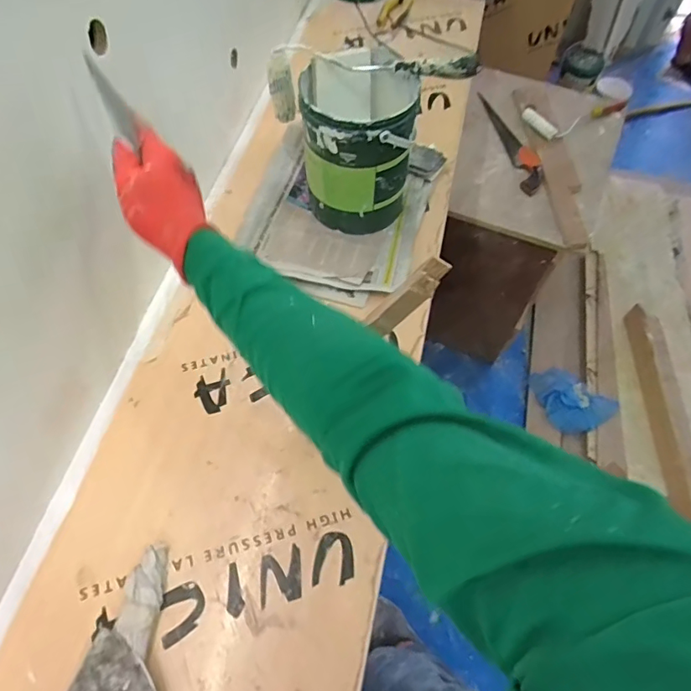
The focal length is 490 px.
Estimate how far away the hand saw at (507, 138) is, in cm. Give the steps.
Endpoints: (480, 93), (527, 196)
Physical size ≈ 29.9 cm
Size in pixels = √((527 - 480)² + (196 - 93)²) = 113 px
Distance from the camera = focal length × physical size / size in pixels = 490 × 29.9 / 113 = 129.7 cm
